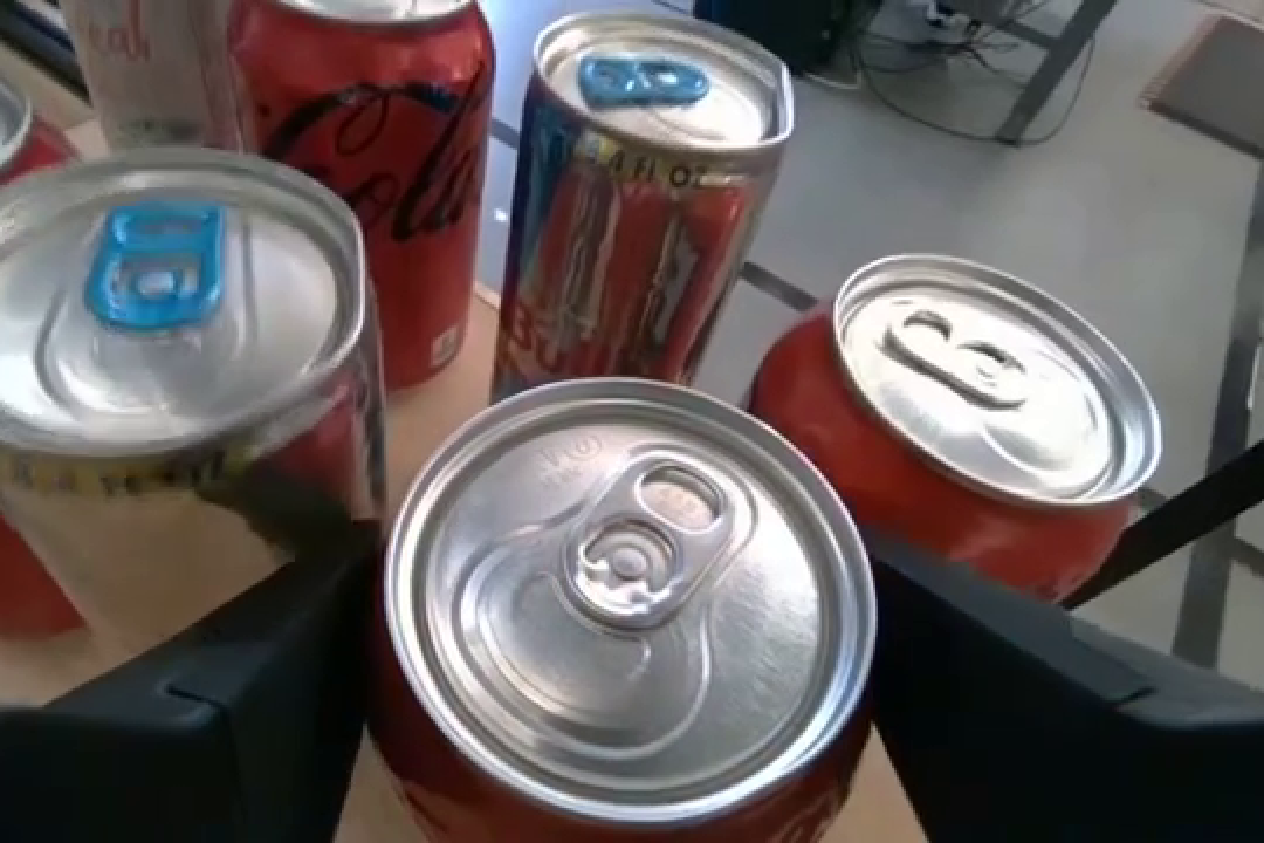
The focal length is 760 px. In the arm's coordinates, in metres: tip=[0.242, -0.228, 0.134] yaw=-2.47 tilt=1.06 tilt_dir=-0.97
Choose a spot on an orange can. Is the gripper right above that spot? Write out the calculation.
Orange can: pixel (951, 394)
Where the gripper would land: (624, 554)
Gap right in the picture ~ 0.050 m
Gap up in the picture ~ 0.023 m
Picture right, in the arm's axes = (cos(yaw), sin(yaw)) = (cos(-2.47), sin(-2.47)) = (-0.783, -0.622)
Picture up, in the arm's axes = (-sin(yaw), cos(yaw)) = (0.622, -0.783)
Move = gap right * picture right + gap up * picture up = 0.050 * (-0.783, -0.622) + 0.023 * (0.622, -0.783) = (-0.025, -0.049) m
Target = tip + move = (0.242, -0.228) + (-0.025, -0.049) = (0.217, -0.277) m
Distance to move = sqrt((-0.025)**2 + (-0.049)**2) = 0.055 m
Lined up (within 0.02 m)? 0.055 >= 0.02, so no
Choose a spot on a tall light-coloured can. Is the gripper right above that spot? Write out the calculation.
Tall light-coloured can: pixel (134, 336)
Where the gripper would land: (624, 554)
Gap right in the picture ~ -0.062 m
Gap up in the picture ~ 0.007 m
Picture right, in the arm's axes = (cos(yaw), sin(yaw)) = (cos(-2.47), sin(-2.47)) = (-0.783, -0.622)
Picture up, in the arm's axes = (-sin(yaw), cos(yaw)) = (0.622, -0.783)
Move = gap right * picture right + gap up * picture up = -0.062 * (-0.783, -0.622) + 0.007 * (0.622, -0.783) = (0.053, 0.033) m
Target = tip + move = (0.242, -0.228) + (0.053, 0.033) = (0.295, -0.195) m
Distance to move = sqrt(0.053**2 + 0.033**2) = 0.062 m
Lined up (within 0.02 m)? 0.062 >= 0.02, so no
